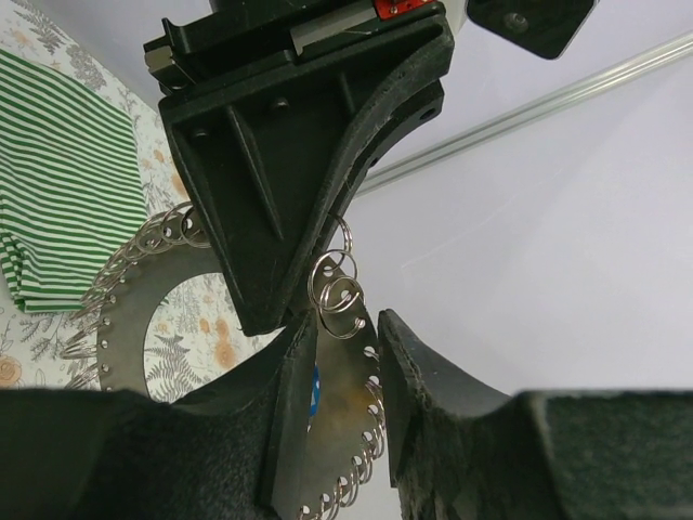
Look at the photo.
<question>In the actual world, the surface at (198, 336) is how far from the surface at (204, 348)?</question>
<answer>~0.019 m</answer>
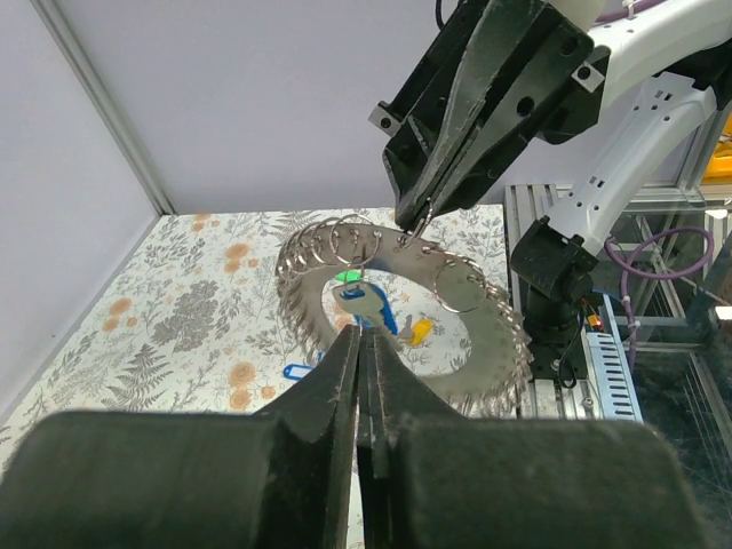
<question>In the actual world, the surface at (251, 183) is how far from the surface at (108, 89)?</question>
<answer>~0.304 m</answer>
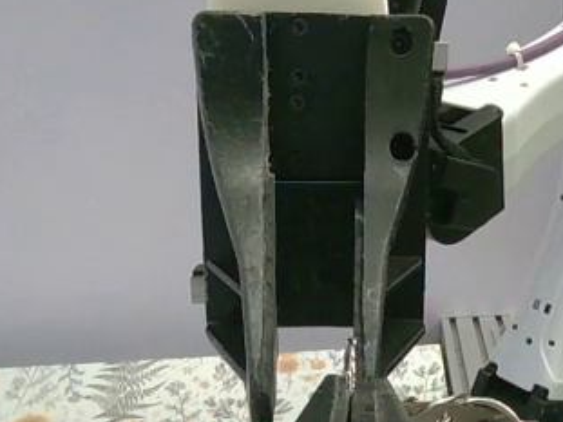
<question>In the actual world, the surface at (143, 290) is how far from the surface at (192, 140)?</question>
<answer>~0.213 m</answer>
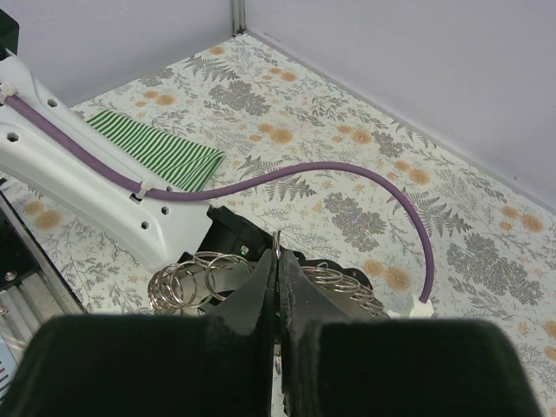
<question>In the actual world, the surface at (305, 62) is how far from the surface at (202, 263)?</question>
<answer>~0.778 m</answer>
